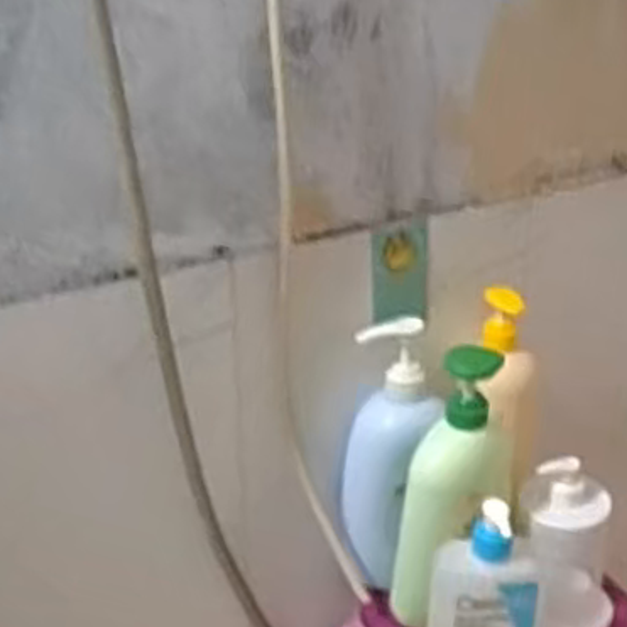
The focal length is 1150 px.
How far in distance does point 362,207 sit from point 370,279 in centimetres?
7.0

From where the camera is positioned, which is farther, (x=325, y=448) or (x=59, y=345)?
(x=325, y=448)

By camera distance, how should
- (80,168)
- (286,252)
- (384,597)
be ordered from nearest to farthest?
(80,168) → (286,252) → (384,597)

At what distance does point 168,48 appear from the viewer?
0.862 meters

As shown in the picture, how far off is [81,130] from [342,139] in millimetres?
220

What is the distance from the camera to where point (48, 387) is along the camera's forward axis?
36.72 inches

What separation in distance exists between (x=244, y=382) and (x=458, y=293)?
229 mm

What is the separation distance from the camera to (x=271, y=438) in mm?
1039

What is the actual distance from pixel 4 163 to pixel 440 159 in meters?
0.381

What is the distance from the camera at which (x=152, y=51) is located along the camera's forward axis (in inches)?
33.74

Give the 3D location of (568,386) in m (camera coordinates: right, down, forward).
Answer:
(0.270, 0.077, 1.195)

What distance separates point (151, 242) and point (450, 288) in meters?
0.309

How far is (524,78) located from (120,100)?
398 mm

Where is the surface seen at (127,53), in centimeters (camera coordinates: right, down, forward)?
(-13.3, -18.7, 84.7)

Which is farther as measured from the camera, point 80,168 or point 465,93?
point 465,93

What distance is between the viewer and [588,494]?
1.050 meters

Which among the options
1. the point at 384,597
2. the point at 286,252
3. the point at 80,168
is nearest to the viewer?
the point at 80,168

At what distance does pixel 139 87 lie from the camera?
0.862 meters

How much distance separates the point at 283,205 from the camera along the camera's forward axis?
951 mm

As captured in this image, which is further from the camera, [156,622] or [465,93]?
[156,622]

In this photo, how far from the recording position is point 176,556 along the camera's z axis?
111.3 centimetres

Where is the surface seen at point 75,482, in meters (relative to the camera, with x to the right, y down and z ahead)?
(-0.205, 0.146, 1.006)

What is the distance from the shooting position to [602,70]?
1072 millimetres
